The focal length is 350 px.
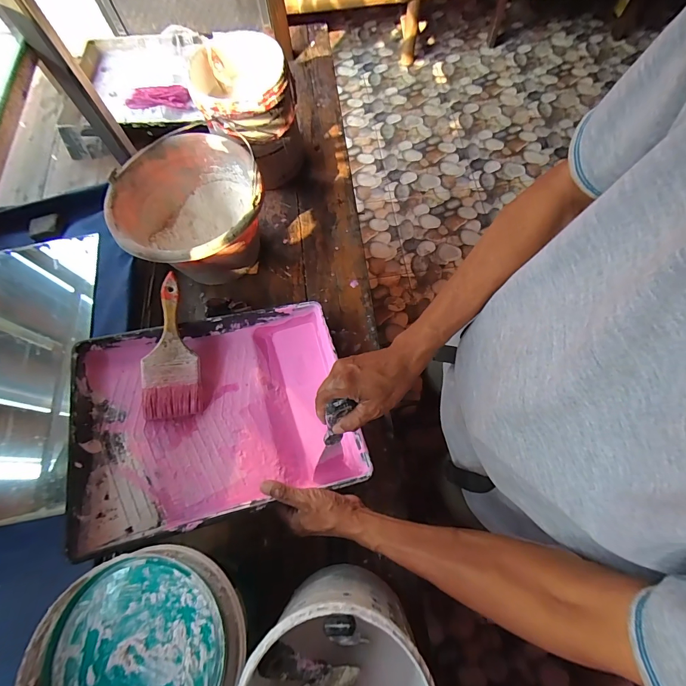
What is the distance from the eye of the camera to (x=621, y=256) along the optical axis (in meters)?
0.22

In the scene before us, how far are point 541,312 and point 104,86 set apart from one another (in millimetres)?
1127

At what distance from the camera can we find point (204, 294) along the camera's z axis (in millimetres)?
685

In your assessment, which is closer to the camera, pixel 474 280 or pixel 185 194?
pixel 474 280

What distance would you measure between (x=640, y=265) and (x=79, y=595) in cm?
53.6

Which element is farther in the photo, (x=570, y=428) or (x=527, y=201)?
(x=527, y=201)

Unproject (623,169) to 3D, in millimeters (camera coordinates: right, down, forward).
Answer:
(210, -130, 264)

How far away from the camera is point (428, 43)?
6.843 feet

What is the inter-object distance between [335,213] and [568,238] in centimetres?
55.0

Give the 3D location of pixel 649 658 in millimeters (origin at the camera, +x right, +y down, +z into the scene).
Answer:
(171, 176, 197)

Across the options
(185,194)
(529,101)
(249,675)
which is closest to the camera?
(249,675)

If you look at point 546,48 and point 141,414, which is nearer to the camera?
point 141,414

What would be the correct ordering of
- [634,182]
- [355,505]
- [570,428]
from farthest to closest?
[355,505] > [570,428] > [634,182]

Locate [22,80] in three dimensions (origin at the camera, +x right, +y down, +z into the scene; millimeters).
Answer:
(-400, -328, 440)

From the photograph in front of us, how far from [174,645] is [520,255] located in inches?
19.21

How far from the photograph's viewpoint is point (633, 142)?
0.25 meters

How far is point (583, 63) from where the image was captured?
77.98 inches

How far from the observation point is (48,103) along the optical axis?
913 mm

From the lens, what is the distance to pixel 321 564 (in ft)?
1.71

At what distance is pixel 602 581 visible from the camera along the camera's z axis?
0.26 metres

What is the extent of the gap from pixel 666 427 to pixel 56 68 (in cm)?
77.4

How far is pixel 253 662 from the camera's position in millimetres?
324

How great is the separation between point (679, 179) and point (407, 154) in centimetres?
182.4
